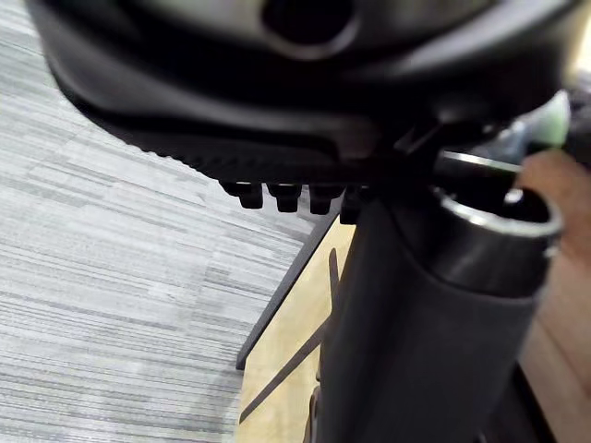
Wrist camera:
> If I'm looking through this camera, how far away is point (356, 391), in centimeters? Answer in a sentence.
Looking through the camera, point (356, 391) is about 6.1 centimeters away.
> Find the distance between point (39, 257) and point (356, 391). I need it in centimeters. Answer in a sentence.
From point (39, 257) to point (356, 391) it is 92.8 centimeters.
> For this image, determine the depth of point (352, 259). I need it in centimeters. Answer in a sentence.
The depth of point (352, 259) is 6.8 centimeters.
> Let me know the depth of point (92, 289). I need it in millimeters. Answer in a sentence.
From the viewpoint of this photo, point (92, 289) is 687 millimeters away.
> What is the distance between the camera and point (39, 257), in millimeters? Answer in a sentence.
From the lens, point (39, 257) is about 686 millimeters away.
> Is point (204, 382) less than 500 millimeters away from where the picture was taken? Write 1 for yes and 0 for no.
0
